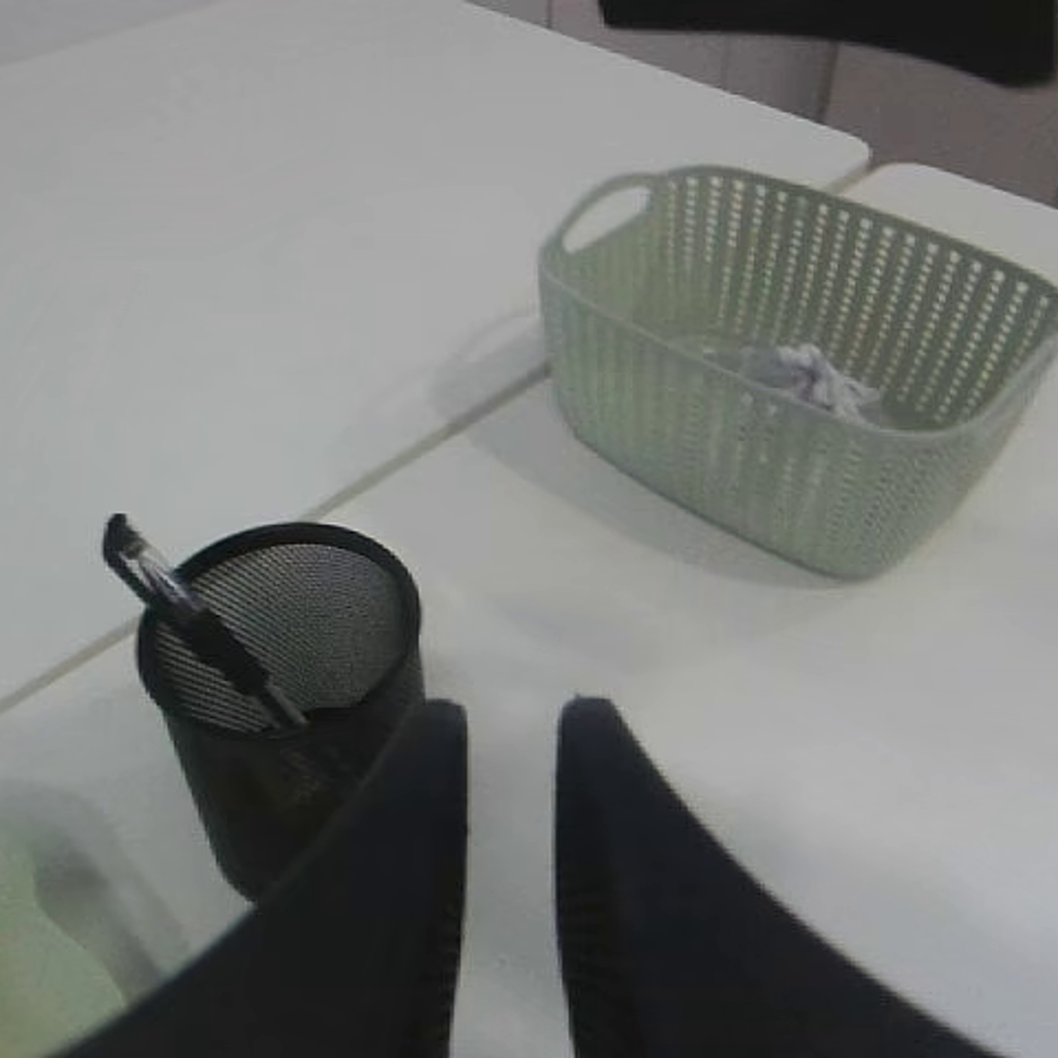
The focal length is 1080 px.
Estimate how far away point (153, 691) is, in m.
0.30
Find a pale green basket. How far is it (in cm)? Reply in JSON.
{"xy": [735, 258], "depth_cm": 57.2}
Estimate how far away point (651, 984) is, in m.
0.07
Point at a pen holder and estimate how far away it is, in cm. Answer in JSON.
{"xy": [318, 600], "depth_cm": 36.3}
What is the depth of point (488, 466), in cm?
52.9
